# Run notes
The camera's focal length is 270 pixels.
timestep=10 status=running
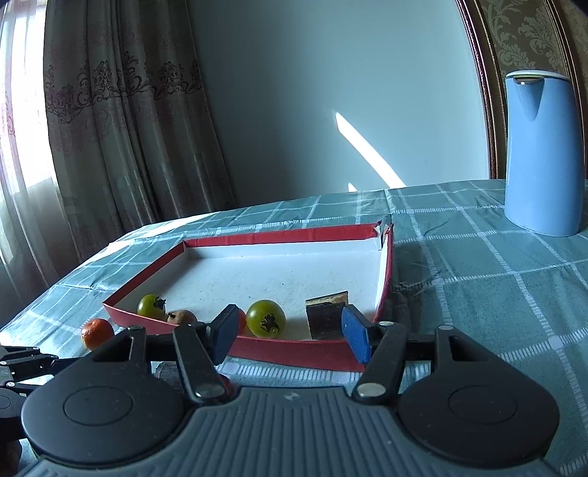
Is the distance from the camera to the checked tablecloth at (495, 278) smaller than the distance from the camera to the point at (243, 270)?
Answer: yes
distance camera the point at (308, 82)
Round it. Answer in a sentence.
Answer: Along the camera's viewing axis, the point at (308, 82) is 39 inches out.
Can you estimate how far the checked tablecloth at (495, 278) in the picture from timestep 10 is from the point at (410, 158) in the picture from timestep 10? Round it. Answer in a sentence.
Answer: The 3D distance between the point at (410, 158) in the picture from timestep 10 and the checked tablecloth at (495, 278) in the picture from timestep 10 comes to 33 inches.
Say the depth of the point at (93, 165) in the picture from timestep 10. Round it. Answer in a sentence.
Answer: The distance between the lens and the point at (93, 165) in the picture from timestep 10 is 32 inches.
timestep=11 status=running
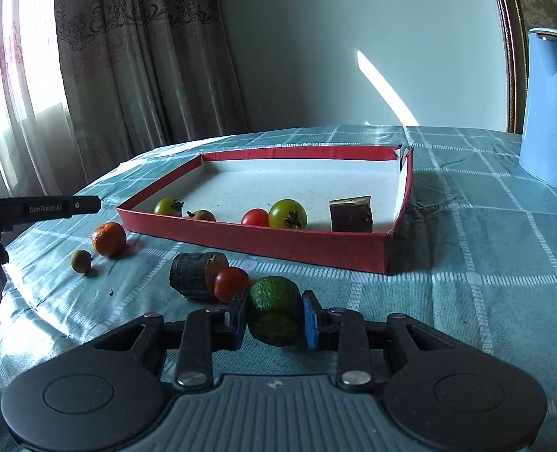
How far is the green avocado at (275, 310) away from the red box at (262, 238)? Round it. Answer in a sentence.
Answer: The actual distance between the green avocado at (275, 310) and the red box at (262, 238) is close to 4 inches.
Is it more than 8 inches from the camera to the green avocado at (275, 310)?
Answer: no
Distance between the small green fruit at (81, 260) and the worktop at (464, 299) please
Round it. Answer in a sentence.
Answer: The small green fruit at (81, 260) and the worktop at (464, 299) are 14 inches apart.
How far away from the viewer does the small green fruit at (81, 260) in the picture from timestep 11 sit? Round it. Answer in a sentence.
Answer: In camera coordinates, the small green fruit at (81, 260) in the picture from timestep 11 has a depth of 10 inches.
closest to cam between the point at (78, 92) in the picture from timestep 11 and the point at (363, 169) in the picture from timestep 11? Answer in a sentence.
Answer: Of the two, the point at (78, 92) in the picture from timestep 11 and the point at (363, 169) in the picture from timestep 11, the one nearest the camera is the point at (363, 169) in the picture from timestep 11.
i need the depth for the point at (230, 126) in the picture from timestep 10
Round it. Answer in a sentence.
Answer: As far as I can tell, the point at (230, 126) in the picture from timestep 10 is 50 inches from the camera.
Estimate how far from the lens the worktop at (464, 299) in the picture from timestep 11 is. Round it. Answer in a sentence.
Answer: The distance from the camera to the worktop at (464, 299) in the picture from timestep 11 is 6 inches.
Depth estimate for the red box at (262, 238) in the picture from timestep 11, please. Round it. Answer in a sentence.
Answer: The depth of the red box at (262, 238) in the picture from timestep 11 is 9 inches.
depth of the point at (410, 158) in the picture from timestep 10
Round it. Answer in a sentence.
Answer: The point at (410, 158) in the picture from timestep 10 appears at a camera distance of 37 inches.
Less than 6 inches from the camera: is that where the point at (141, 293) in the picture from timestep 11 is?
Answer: no
